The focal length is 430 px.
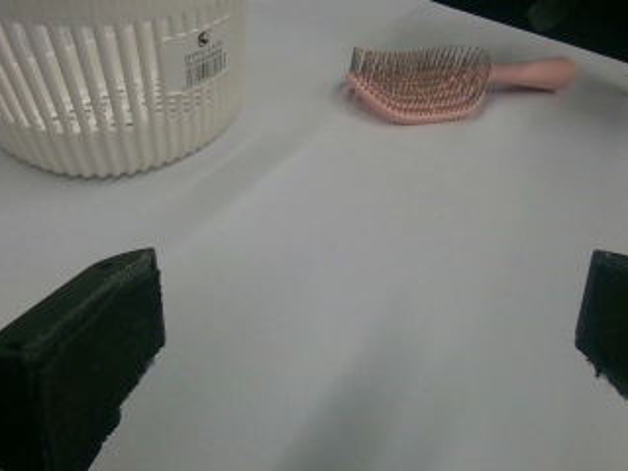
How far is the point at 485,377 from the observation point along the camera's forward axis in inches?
7.09

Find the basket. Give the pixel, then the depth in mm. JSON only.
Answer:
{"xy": [93, 89], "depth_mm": 200}

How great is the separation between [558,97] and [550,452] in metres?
0.341

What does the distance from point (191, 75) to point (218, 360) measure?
5.63 inches

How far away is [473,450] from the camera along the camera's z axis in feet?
0.519

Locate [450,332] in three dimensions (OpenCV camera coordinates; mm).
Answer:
(63, 45, 194)

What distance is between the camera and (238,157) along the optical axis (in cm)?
27.0

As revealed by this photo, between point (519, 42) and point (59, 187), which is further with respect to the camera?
point (519, 42)

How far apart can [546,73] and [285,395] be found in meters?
0.366

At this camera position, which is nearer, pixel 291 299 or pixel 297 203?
pixel 291 299

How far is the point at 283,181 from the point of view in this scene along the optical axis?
258 mm

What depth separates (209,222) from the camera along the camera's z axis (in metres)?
0.227

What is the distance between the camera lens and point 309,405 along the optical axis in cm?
16.4

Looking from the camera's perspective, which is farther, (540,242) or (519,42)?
(519,42)

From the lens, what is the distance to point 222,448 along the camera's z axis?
0.494 ft

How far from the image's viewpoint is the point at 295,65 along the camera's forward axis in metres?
0.371

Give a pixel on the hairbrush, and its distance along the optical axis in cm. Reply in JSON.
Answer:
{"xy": [426, 83], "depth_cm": 35.1}

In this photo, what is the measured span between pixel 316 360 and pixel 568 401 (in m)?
0.109

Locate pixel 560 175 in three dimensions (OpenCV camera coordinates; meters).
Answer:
(0.177, -0.043, 0.297)
